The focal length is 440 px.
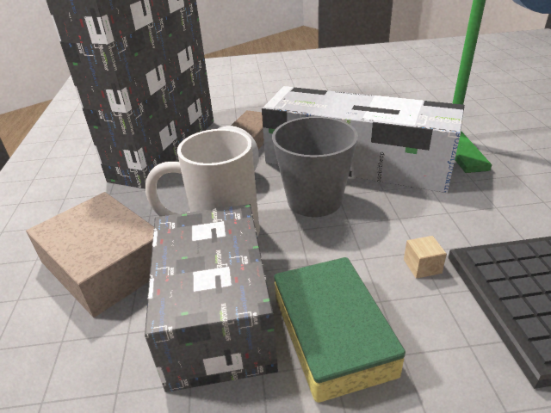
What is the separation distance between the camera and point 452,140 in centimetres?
44.7

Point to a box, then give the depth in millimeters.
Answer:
(208, 299), 292 millimeters

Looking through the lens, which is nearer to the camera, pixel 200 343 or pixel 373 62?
pixel 200 343

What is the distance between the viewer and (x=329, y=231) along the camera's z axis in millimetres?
442

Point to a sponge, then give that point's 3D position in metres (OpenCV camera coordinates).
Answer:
[337,329], at (0.043, 0.087, 0.310)

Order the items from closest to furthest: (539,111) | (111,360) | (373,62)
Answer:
(111,360) < (539,111) < (373,62)

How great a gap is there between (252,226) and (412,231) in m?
0.18

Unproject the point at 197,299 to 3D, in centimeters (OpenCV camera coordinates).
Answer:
(-5.2, 6.2, 29.3)

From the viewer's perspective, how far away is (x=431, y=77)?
0.75 m

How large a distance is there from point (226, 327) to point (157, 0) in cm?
37.4

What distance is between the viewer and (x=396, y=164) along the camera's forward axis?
487mm

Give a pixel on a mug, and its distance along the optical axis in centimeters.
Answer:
(211, 178), 37.3 centimeters

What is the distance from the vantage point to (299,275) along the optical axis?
354 mm

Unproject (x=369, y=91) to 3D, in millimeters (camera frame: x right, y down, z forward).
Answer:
(153, -187, 718)

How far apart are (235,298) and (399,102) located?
32.3cm

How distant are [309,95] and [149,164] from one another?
208 mm

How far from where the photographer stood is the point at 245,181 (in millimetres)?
391

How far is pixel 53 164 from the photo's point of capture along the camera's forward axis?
0.58 m

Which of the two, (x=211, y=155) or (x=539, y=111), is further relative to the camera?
(x=539, y=111)

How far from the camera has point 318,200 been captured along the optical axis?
44.4 centimetres

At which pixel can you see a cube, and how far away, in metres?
(424, 256), 0.371 metres
